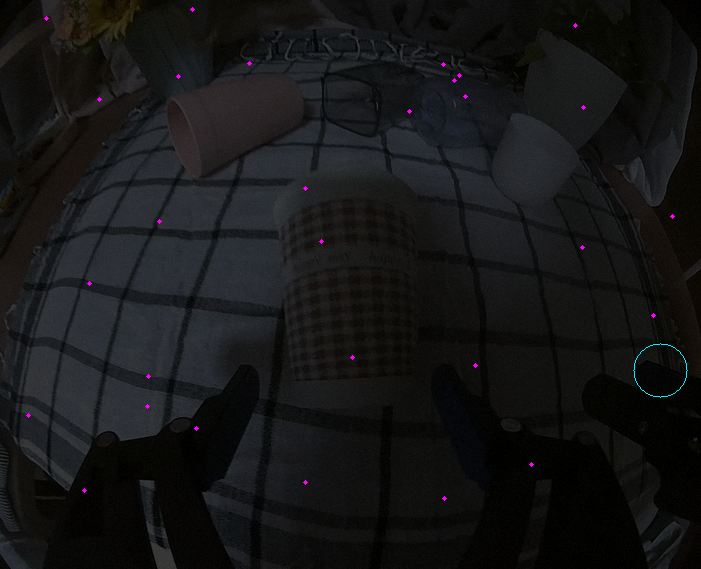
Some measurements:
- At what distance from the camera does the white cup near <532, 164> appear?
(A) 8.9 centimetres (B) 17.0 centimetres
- (B) 17.0 centimetres
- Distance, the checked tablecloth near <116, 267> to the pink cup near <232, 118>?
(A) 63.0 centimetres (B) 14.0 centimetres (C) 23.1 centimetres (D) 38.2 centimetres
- (B) 14.0 centimetres
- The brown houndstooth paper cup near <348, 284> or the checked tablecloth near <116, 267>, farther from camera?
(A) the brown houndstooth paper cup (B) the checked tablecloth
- (B) the checked tablecloth
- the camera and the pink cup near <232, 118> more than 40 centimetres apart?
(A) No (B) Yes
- (A) No
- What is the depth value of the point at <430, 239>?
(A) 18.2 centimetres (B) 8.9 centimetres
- (A) 18.2 centimetres
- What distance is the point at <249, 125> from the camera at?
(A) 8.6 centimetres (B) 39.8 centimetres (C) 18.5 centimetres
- (C) 18.5 centimetres
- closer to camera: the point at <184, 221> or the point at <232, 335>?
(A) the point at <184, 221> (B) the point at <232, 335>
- (B) the point at <232, 335>
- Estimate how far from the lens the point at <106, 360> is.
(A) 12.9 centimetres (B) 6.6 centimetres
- (A) 12.9 centimetres
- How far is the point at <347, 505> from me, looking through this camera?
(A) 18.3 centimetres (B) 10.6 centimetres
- (B) 10.6 centimetres
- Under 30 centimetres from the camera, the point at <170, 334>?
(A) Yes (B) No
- (A) Yes
